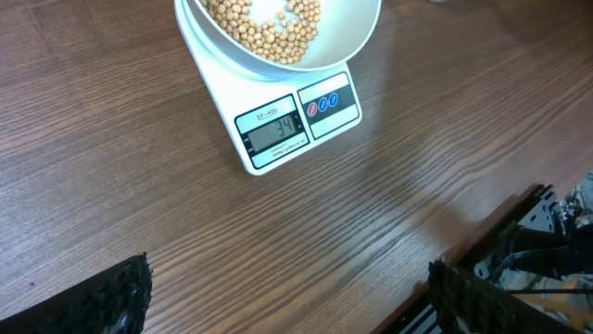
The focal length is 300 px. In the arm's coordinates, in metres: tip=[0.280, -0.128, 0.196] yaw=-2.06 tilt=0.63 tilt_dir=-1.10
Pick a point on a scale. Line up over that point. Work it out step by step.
Scale: pixel (284, 112)
Where the gripper would land: (211, 211)
Gap right in the picture ≈ 0.067 m
Gap up in the picture ≈ 0.098 m
Picture right, in the arm's axes = (cos(yaw), sin(yaw)) = (cos(-2.06), sin(-2.06)) = (-0.470, -0.883)
Picture up, in the arm's axes = (-sin(yaw), cos(yaw)) = (0.883, -0.470)
Move = gap right * picture right + gap up * picture up = 0.067 * (-0.470, -0.883) + 0.098 * (0.883, -0.470) = (0.055, -0.105) m
Target = tip + move = (0.280, -0.128) + (0.055, -0.105) = (0.335, -0.233) m
Length of the move = sqrt(0.055^2 + (-0.105)^2) = 0.119 m
Already lined up (within 0.02 m)? 0.119 >= 0.02, so no
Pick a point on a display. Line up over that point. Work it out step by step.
Display: pixel (276, 131)
Where the gripper would land: (211, 211)
Gap right in the picture ≈ 0.059 m
Gap up in the picture ≈ 0.079 m
Picture right, in the arm's axes = (cos(yaw), sin(yaw)) = (cos(-2.06), sin(-2.06)) = (-0.470, -0.883)
Picture up, in the arm's axes = (-sin(yaw), cos(yaw)) = (0.883, -0.470)
Move = gap right * picture right + gap up * picture up = 0.059 * (-0.470, -0.883) + 0.079 * (0.883, -0.470) = (0.042, -0.089) m
Target = tip + move = (0.280, -0.128) + (0.042, -0.089) = (0.322, -0.217) m
Length of the move = sqrt(0.042^2 + (-0.089)^2) = 0.098 m
Already lined up (within 0.02 m)? 0.098 >= 0.02, so no
